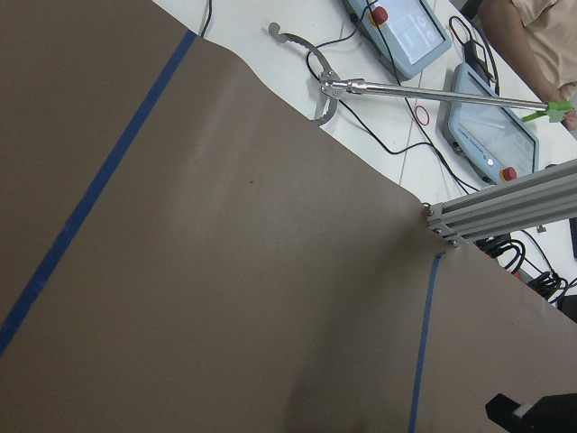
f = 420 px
Give an estimate of the distance between the surface at (429, 408) and the surface at (500, 23). Give it in m. Number only.
Answer:
1.14
closer one? the surface at (215, 89) / the surface at (500, 23)
Answer:
surface at (215, 89)
Could you check if the surface at (429, 408) is closer to the camera than 0.4 metres?
Answer:
nope
How far away from the viewer does the surface at (491, 50) sit? Give it in m. Number only.
Answer:
1.07
Estimate how far from the lens the surface at (228, 35) is. Give it in m. Number only.
Answer:
0.60
